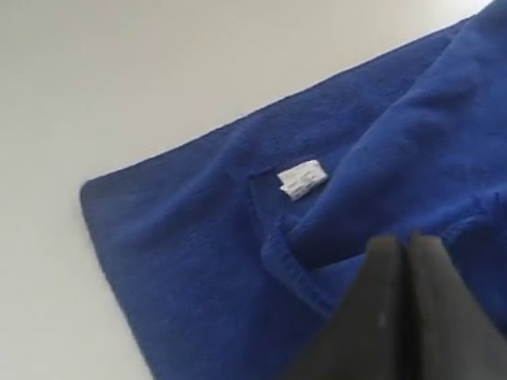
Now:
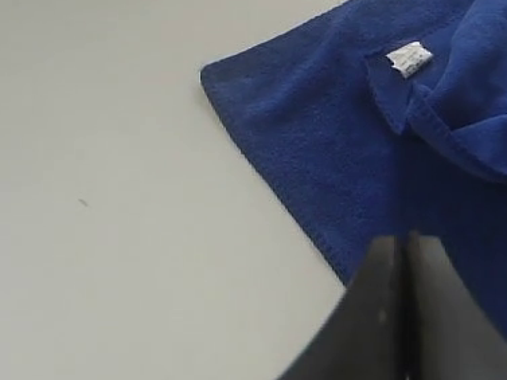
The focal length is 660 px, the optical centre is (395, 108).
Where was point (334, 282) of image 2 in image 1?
hidden
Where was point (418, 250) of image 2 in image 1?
on the gripper
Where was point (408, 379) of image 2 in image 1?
on the gripper
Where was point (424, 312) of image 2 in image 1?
on the gripper
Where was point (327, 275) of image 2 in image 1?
hidden
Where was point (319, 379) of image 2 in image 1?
on the gripper
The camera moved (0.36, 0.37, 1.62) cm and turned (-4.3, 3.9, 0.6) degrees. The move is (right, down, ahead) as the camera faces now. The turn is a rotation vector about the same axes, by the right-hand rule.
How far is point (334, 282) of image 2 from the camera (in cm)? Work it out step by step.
In image 1: hidden, so can't triangulate
Depth by eye ≈ 33.6 cm
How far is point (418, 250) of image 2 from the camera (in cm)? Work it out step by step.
In image 1: it moves with the camera, so can't triangulate
Depth by eye ≈ 10.8 cm
